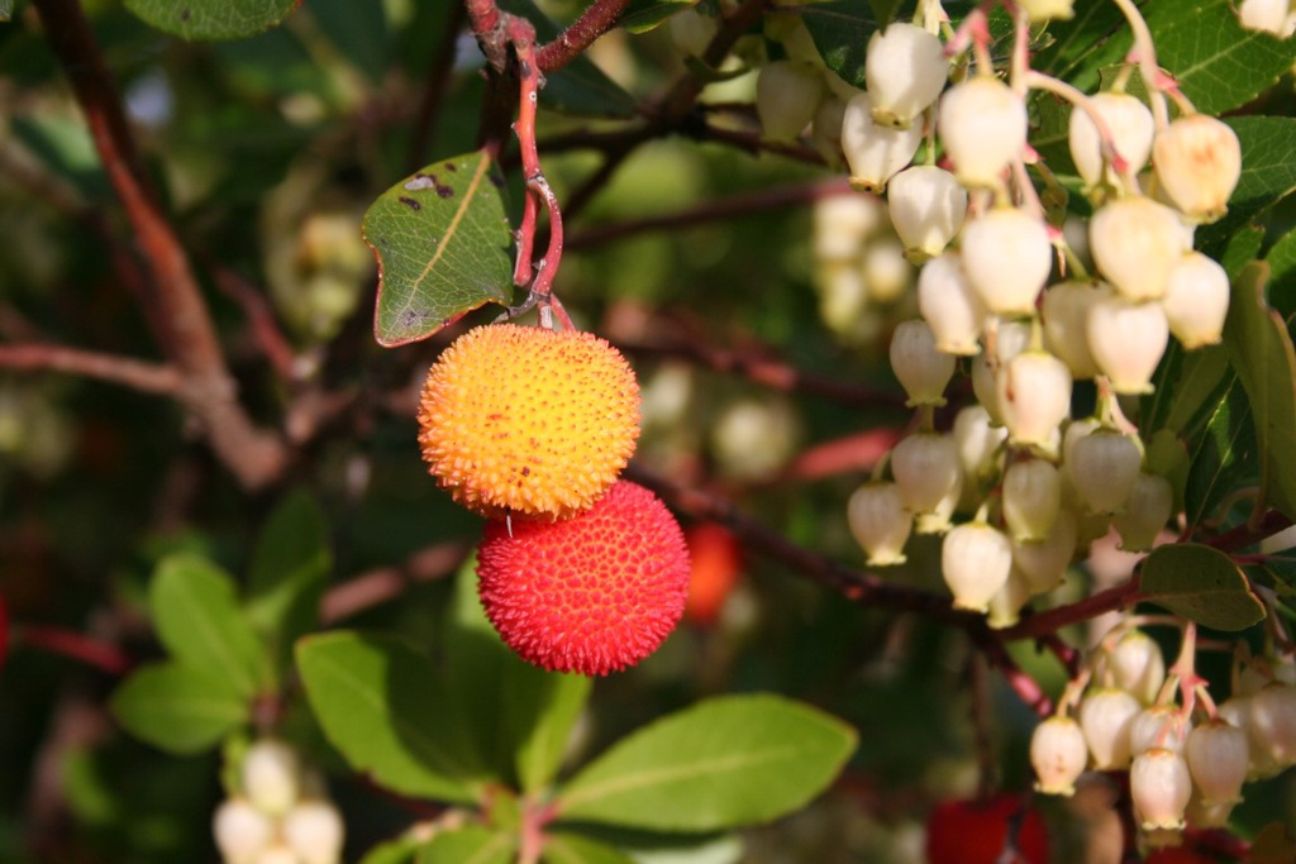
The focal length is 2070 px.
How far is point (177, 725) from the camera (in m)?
0.274
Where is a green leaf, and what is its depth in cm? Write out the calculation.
Position in the image: (713, 765)
Edges: (554, 802), (853, 738)
Span in pixels = √((853 - 554)² + (802 - 738)²) = 306 px
Physical span ≈ 3.7 cm
Depth = focal length × physical span / span in pixels = 2070 × 3.7 / 306 = 25.0 cm
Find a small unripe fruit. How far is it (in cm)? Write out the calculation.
Position in the image: (528, 420)
Edges: (422, 425), (637, 415)
Span in pixels = √((637 - 422)² + (425 - 415)²) = 215 px
Physical span ≈ 1.9 cm
Depth = focal length × physical span / span in pixels = 2070 × 1.9 / 215 = 18.3 cm
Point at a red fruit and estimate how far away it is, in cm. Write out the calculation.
Position in the image: (586, 582)
Edges: (485, 607), (687, 555)
Span in pixels = √((687 - 485)² + (607 - 555)²) = 209 px
Physical span ≈ 1.9 cm
Depth = focal length × physical span / span in pixels = 2070 × 1.9 / 209 = 18.8 cm
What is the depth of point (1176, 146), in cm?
17.4
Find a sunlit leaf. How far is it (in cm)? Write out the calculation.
Position in the image: (439, 247)
Edges: (395, 344), (479, 151)
Span in pixels = √((479 - 395)² + (344 - 151)²) = 210 px
Physical span ≈ 2.0 cm
Depth = focal length × physical span / span in pixels = 2070 × 2.0 / 210 = 19.7 cm
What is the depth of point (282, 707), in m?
0.271
